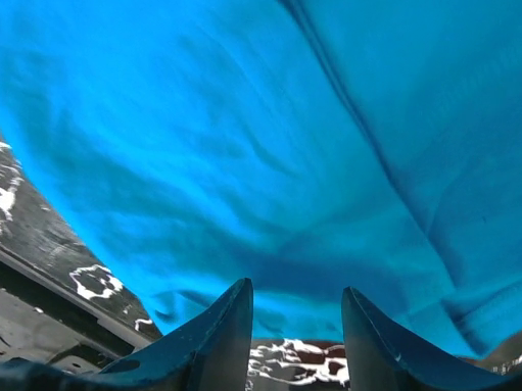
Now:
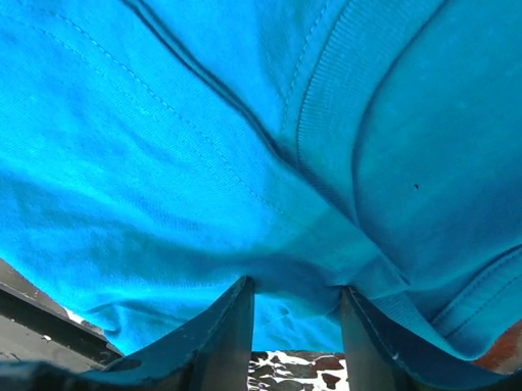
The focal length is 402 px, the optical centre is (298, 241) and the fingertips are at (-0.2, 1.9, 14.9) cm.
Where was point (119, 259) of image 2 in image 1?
[195, 253]
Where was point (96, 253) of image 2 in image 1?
[174, 244]
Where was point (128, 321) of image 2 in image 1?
[185, 309]
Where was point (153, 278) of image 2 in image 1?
[224, 274]
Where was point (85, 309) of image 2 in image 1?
[149, 294]
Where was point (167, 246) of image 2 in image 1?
[241, 246]
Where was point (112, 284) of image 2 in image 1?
[185, 275]
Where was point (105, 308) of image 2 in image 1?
[167, 295]
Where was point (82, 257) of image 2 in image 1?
[159, 246]
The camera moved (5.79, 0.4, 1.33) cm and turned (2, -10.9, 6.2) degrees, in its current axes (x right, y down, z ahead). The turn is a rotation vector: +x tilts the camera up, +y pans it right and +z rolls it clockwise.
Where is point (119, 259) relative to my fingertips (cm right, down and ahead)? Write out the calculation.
In image 1: (195, 253)
Lens distortion: small
Corrected for the turn = (195, 253) rotated by (-2, 10.9, -6.2) degrees = (276, 273)
Disparity in x = 276 - 119 = 157 px
Pixels from centre = 276 - 298 = -22 px
Depth = (focal length · move right - pixels from centre · move ahead) / disparity = (402 · 5.79 - (-22) · 1.33) / 157 = (2327.58 - (-29.26)) / 157 = 2356.84 / 157 = 15.0 cm
Right of the camera = (x - centre x) · depth / focal length = (119 - 298) · 15.0 / 402 = -6.7 cm
Down from the camera = (y - centre y) · depth / focal length = (259 - 241) · 15.0 / 402 = 0.7 cm
Offset = (right, down, depth) - fingertips = (-6.7, 0.7, 15.0) - (-0.2, 1.9, 14.9) = (-6.5, -1.2, 0.1) cm
Between the fingers? no
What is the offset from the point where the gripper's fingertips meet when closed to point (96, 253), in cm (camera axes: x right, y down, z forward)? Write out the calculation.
In image 1: (174, 244)
Lens distortion: small
Corrected for the turn = (174, 244) rotated by (-2, 10.9, -6.2) degrees = (256, 267)
Disparity in x = 256 - 96 = 160 px
Pixels from centre = 256 - 298 = -42 px
Depth = (focal length · move right - pixels from centre · move ahead) / disparity = (402 · 5.79 - (-42) · 1.33) / 160 = (2327.58 - (-55.86)) / 160 = 2383.44 / 160 = 14.9 cm
Right of the camera = (x - centre x) · depth / focal length = (96 - 298) · 14.9 / 402 = -7.5 cm
Down from the camera = (y - centre y) · depth / focal length = (253 - 241) · 14.9 / 402 = 0.4 cm
Offset = (right, down, depth) - fingertips = (-7.5, 0.4, 14.9) - (-0.2, 1.9, 14.9) = (-7.3, -1.5, 0.0) cm
Between the fingers? no
